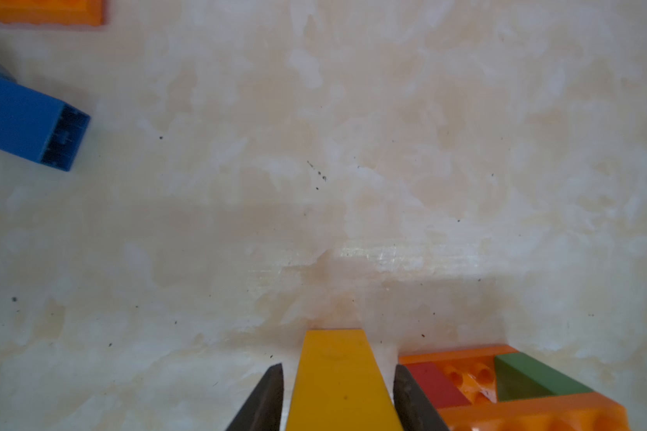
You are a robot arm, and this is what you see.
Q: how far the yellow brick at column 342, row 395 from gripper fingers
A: 1.4 centimeters.
